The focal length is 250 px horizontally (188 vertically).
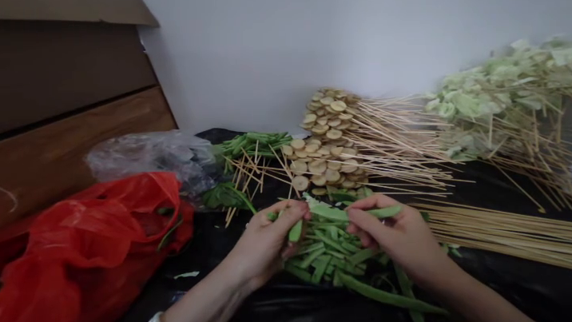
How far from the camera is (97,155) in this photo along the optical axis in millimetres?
470

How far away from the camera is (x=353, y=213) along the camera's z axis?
0.287m

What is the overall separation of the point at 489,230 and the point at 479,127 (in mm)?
298

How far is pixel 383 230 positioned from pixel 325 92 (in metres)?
0.378

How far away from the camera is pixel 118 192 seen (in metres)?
0.396

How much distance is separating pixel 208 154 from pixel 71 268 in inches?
10.98

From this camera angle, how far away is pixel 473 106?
472 mm

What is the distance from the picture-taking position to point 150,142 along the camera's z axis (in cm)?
48.0

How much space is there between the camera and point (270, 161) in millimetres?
580

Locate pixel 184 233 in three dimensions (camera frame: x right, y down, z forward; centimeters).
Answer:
(-14.4, 13.5, 40.6)

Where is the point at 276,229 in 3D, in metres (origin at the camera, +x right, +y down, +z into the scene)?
(-0.008, 0.095, 0.290)

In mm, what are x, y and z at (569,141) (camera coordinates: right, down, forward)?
(521, -45, 401)

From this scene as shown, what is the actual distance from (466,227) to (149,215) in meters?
0.468

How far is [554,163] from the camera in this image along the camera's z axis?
15.16 inches

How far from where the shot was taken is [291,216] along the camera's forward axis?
29.9 centimetres

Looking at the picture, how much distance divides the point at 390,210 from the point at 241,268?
0.553ft

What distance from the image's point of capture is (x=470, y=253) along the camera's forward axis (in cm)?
34.7

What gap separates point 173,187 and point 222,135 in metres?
0.339
